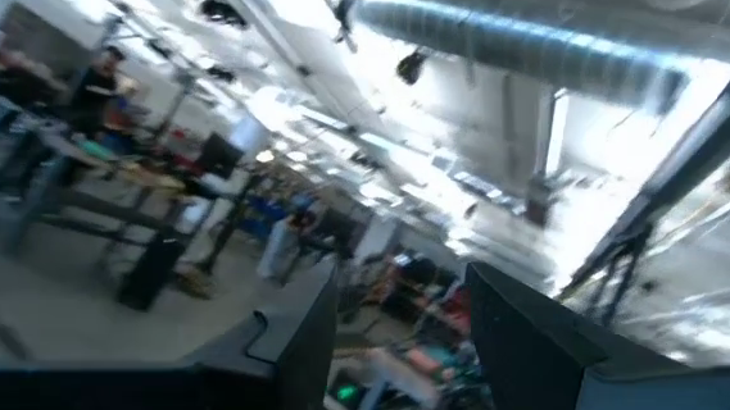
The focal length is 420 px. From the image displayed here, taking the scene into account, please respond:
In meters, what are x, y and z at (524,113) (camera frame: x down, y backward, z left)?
(-0.744, -3.350, -1.291)

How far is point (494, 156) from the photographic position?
425.2 centimetres

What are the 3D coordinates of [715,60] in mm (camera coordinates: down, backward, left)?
(-608, -1715, -1475)

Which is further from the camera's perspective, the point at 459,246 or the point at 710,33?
the point at 459,246

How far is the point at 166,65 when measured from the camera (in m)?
4.662

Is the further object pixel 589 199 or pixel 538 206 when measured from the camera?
pixel 538 206

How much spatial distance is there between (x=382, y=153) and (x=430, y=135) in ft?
3.317

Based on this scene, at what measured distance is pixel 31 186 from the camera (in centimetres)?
315.9

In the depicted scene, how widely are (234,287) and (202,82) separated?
2.423m

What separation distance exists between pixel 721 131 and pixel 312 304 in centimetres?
252.4

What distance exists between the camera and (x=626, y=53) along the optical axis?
1.883 m

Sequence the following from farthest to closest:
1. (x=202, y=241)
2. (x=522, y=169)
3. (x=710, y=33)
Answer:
1. (x=202, y=241)
2. (x=522, y=169)
3. (x=710, y=33)

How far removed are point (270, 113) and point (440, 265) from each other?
9.597 feet

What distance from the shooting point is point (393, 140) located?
5.207m

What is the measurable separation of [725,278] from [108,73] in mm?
5903

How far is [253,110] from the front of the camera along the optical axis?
5248mm

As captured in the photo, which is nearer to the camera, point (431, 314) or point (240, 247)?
point (431, 314)

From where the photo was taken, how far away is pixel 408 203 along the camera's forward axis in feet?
17.905

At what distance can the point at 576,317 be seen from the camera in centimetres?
7.4

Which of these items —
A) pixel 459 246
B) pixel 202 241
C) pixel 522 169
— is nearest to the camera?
pixel 522 169

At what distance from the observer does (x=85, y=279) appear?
3.185 m

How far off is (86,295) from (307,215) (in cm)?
287.6

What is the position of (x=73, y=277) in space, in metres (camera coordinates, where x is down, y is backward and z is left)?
(0.548, -3.134, 2.199)
